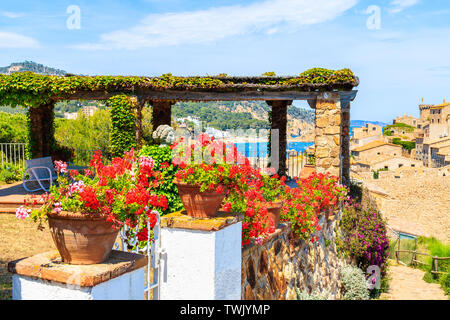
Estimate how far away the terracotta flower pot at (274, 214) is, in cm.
557.8
